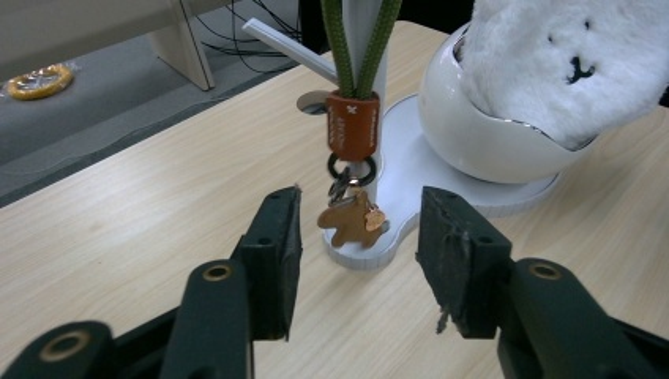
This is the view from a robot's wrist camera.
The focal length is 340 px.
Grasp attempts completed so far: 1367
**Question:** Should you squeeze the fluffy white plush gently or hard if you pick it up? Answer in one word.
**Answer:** Gently

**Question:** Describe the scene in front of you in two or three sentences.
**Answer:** My two dark gripper fingers are open over a light wood-grain table. Ahead is a white stand with a green cord hanging on it, ending in a brown band, a ring and a small animal-shaped charm. Beside it, a fluffy white plush with a small face sits in a glossy white bowl-like holder, and cables lie on the grey floor beyond.

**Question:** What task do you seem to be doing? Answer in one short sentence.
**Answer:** I seem to be reaching for the charm hanging from the green cord, perhaps to grasp it.

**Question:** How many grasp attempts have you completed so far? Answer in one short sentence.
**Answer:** I have completed 1367 grasp attempts so far.

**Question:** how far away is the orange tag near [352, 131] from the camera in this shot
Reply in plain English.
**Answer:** The orange tag near [352, 131] is at a depth of 0.166 meters.

